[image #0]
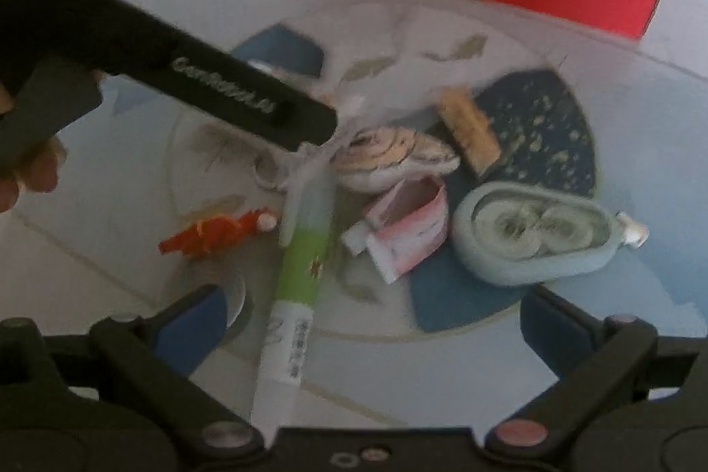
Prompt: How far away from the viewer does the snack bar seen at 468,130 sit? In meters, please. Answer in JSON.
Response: {"value_m": 0.250}

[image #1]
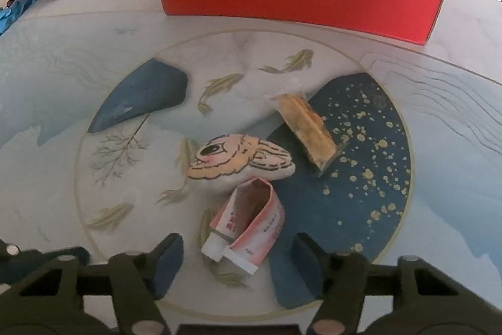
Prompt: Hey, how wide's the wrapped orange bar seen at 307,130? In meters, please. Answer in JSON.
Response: {"value_m": 0.021}

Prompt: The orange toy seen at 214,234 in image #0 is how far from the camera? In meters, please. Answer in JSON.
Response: {"value_m": 0.207}

